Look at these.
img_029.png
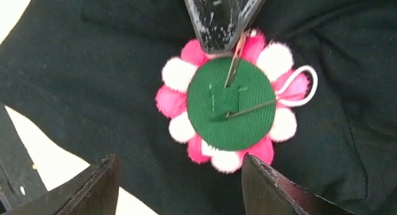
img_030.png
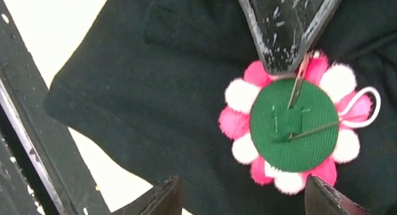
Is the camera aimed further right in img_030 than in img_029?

No.

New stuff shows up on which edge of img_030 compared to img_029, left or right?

Left.

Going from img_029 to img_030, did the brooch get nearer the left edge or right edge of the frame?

Right edge.

